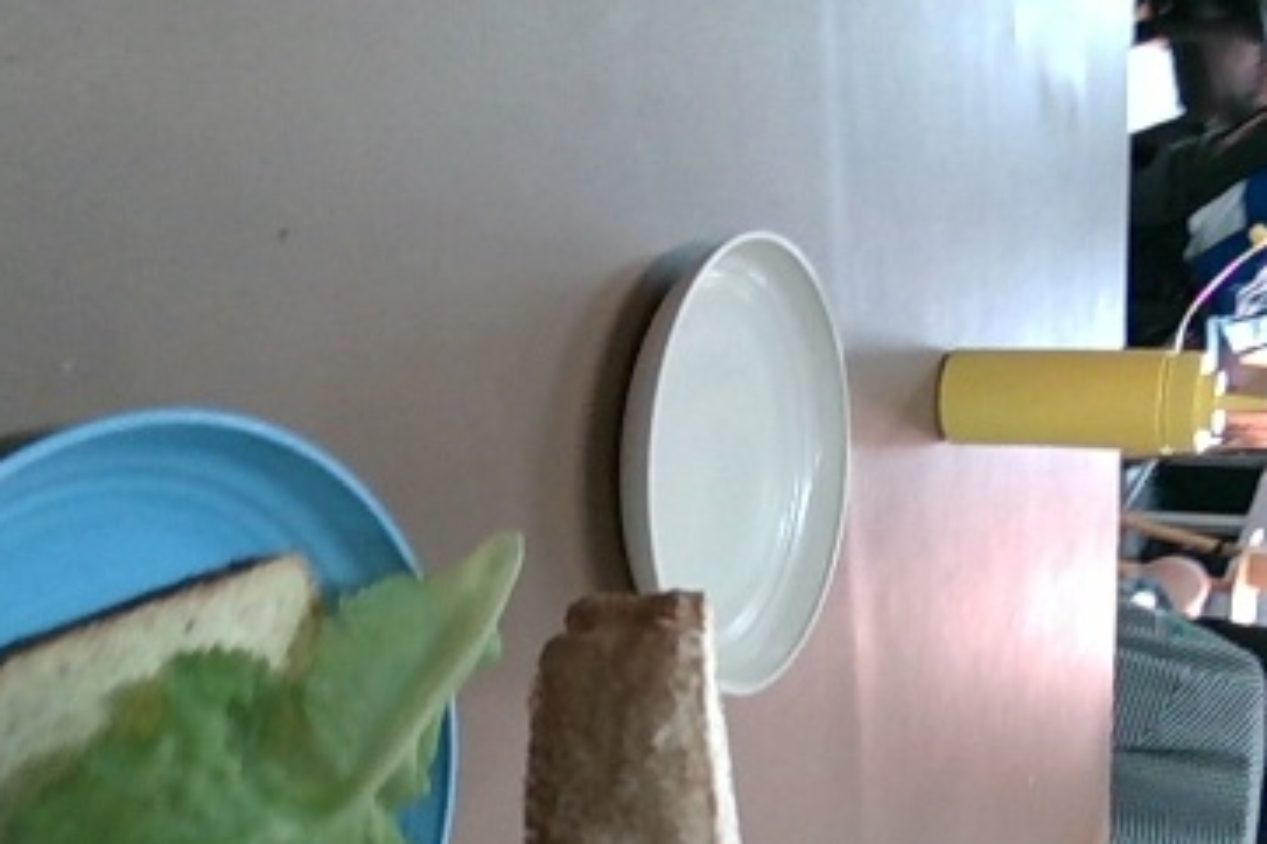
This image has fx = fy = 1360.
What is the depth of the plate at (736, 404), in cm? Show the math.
True size ≈ 20.0 cm
Edge pixels: (735, 236), (735, 691)
Apparent size = 691 - 236 = 455 px
Distance = focal length × true size / apparent size = 1360 × 20.0 / 455 = 59.8 cm
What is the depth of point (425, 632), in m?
0.371
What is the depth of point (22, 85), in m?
0.300
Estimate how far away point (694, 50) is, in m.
0.565
